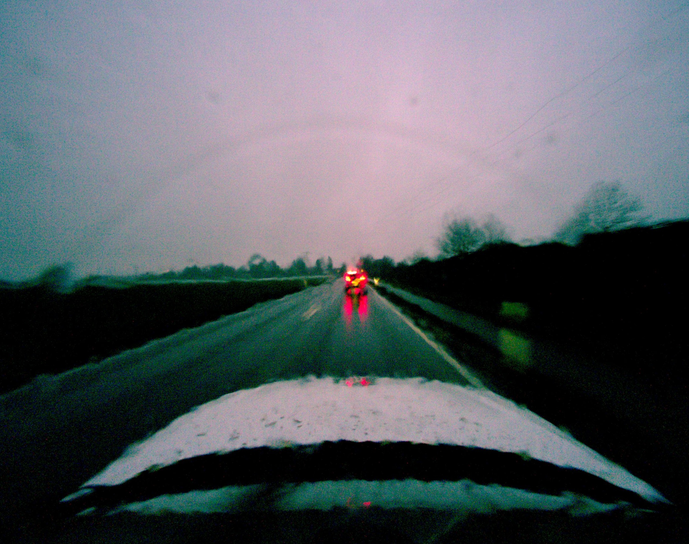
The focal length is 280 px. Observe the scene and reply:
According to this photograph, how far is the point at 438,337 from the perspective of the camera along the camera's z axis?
263 inches

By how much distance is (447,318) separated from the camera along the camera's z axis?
8.94 metres

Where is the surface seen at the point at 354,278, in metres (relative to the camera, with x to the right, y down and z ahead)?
(0.80, 0.46, 21.52)

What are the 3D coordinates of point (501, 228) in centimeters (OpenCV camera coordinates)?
(1754, -476, 3069)

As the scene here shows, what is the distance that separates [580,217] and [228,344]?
33.4 m

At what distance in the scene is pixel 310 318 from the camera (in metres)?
9.99

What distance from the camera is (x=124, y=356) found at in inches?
248

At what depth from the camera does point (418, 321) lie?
8711mm

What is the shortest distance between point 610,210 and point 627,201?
4.61ft

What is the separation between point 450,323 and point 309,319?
470 cm

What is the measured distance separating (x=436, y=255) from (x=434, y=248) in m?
0.71

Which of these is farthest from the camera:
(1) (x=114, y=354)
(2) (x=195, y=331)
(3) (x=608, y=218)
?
(3) (x=608, y=218)

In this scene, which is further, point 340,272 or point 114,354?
point 340,272

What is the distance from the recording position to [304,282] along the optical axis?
114 ft

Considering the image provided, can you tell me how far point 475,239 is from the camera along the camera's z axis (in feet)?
99.8

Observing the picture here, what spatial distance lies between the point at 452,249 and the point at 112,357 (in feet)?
84.3

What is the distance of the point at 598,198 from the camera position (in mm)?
27094

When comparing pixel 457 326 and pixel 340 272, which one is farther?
pixel 340 272

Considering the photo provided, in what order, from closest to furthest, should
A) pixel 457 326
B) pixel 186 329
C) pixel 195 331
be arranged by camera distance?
1. pixel 457 326
2. pixel 195 331
3. pixel 186 329

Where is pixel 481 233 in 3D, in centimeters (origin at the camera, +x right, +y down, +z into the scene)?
(1561, -433, 3125)

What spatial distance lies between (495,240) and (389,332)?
29.0m

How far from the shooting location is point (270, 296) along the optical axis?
20693 mm

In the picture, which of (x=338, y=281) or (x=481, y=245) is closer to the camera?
(x=338, y=281)
